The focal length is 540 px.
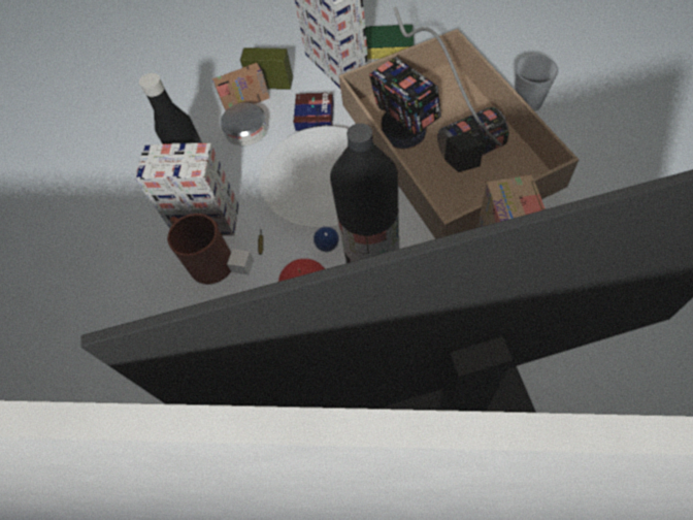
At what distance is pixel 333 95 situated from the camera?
109.8 centimetres

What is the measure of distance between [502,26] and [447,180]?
44.1cm

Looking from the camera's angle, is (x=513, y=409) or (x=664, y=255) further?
(x=513, y=409)

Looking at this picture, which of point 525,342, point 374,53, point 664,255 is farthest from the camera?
point 374,53

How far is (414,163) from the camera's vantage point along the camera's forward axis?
991 mm

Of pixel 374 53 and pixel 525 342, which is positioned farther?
pixel 374 53

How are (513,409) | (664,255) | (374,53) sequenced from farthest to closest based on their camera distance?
(374,53) > (513,409) > (664,255)

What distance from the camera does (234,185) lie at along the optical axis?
1007mm

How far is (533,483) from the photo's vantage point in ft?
1.27

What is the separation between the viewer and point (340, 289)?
1.167ft

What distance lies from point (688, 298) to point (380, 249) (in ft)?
1.29

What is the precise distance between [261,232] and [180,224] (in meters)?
0.14

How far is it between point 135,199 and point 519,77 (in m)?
0.73

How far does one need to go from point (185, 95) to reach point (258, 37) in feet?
0.70

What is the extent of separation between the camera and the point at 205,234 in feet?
2.99

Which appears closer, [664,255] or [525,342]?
[664,255]

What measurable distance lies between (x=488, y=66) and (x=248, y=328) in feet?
2.69

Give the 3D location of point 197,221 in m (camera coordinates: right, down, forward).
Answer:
(-0.234, -0.061, 0.877)

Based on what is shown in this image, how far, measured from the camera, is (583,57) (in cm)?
109.2

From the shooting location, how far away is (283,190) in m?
0.98

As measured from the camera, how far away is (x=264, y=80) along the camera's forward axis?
106.8 centimetres

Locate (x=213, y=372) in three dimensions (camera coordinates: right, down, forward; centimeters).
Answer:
(-9.9, 8.5, 41.8)

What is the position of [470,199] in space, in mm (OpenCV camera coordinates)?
(219, -106, 940)
